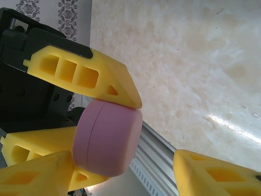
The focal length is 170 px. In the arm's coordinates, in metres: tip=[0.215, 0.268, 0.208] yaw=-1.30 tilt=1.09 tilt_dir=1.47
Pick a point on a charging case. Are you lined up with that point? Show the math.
Charging case: pixel (108, 139)
Going straight down, the gripper lands at: (122, 157)
Gap right in the picture ≈ 0.009 m (measured parallel to the ground, though from here the point appears left of the landing spot)
Gap up in the picture ≈ 0.016 m
Picture right, in the arm's axes = (cos(yaw), sin(yaw)) = (cos(-1.30), sin(-1.30)) = (0.267, -0.964)
Picture up, in the arm's axes = (-sin(yaw), cos(yaw)) = (0.964, 0.267)
Move = gap right × picture right + gap up × picture up = 0.009 × (0.267, -0.964) + 0.016 × (0.964, 0.267) = (0.018, -0.004) m
Target = tip + move = (0.215, 0.268) + (0.018, -0.004) = (0.233, 0.264) m
Distance to move = √(0.018² + (-0.004)²) = 0.018 m
Lined up (within 0.02 m)? 0.018 < 0.02, so yes
